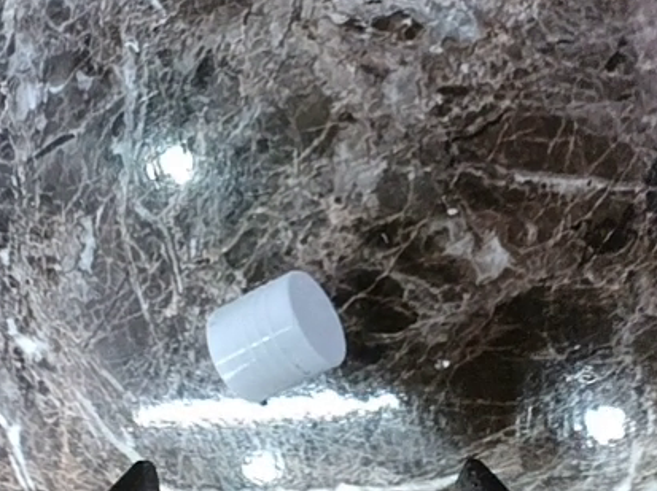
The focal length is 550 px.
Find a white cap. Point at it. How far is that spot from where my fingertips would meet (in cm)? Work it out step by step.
Where the fingertips would meet: pixel (306, 488), depth ≈ 9.4 cm
White cap: pixel (272, 339), depth ≈ 10.9 cm
Forward = object depth − fingertip depth = 10.9 − 9.4 = 1.5 cm
Right of the fingertips ≈ -0.7 cm
Down from the fingertips ≈ -2.6 cm
Straight-line distance = √(forward² + right² + down²) = √(1.5² + (-0.7)² + (-2.6)²) = 3.1 cm
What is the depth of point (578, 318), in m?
0.111
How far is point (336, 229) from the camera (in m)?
0.126
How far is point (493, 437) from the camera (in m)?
0.120
